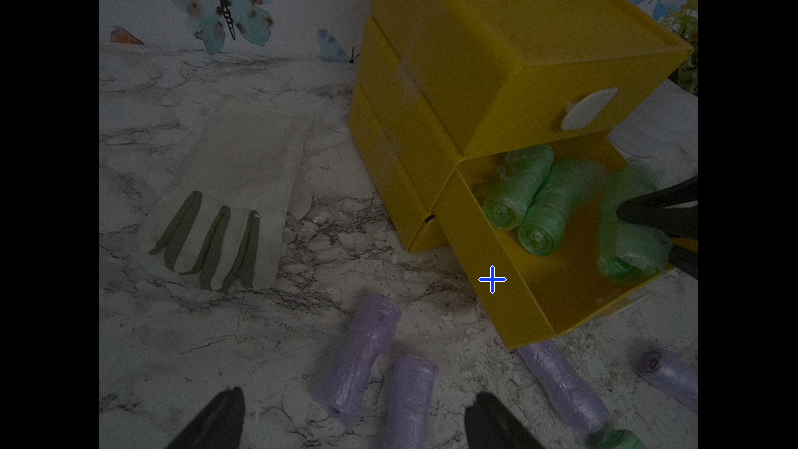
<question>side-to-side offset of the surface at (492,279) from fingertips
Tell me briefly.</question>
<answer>About 114 millimeters to the right.</answer>
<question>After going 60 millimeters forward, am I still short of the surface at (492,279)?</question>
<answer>Yes.</answer>
